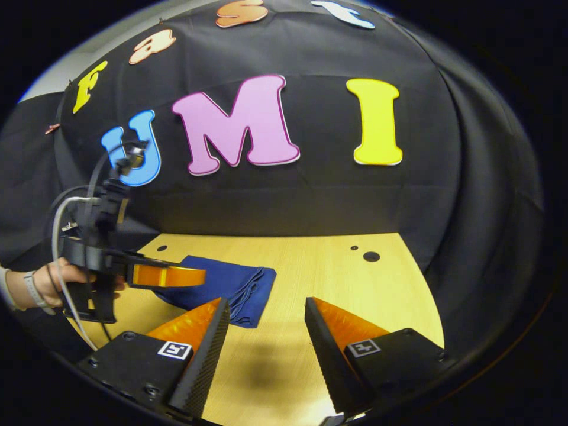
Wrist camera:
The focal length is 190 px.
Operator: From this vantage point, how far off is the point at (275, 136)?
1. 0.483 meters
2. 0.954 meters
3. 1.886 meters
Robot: 1.
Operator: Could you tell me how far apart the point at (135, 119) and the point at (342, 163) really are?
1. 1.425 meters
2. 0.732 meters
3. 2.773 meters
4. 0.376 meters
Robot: 2.
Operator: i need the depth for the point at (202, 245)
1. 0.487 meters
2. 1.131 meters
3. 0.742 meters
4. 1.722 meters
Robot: 3.
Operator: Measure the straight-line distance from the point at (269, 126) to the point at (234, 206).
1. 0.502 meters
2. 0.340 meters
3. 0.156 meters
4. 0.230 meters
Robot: 2.
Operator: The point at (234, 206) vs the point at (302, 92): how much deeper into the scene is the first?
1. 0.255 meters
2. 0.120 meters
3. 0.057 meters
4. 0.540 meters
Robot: 1.
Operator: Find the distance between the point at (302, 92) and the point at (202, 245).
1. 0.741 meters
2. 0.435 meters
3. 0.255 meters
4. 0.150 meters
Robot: 1.
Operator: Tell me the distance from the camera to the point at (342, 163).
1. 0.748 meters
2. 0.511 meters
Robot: 2.
